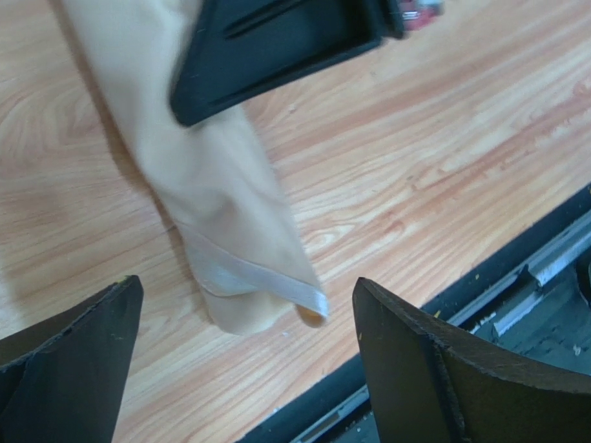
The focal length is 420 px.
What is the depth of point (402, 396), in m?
0.10
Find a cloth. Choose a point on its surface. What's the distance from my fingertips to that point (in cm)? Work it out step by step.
Where the fingertips would meet: at (247, 290), depth: about 14.9 cm
Cloth: at (201, 162), depth: about 16.9 cm
Forward = object depth - fingertip depth = 16.9 - 14.9 = 2.0 cm
Right of the fingertips: about -1.8 cm
Down from the fingertips: about -4.9 cm
Total distance = sqrt(forward^2 + right^2 + down^2) = sqrt(2.0^2 + (-1.8)^2 + (-4.9)^2) = 5.6 cm
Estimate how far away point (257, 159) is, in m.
0.18
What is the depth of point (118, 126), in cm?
17.0
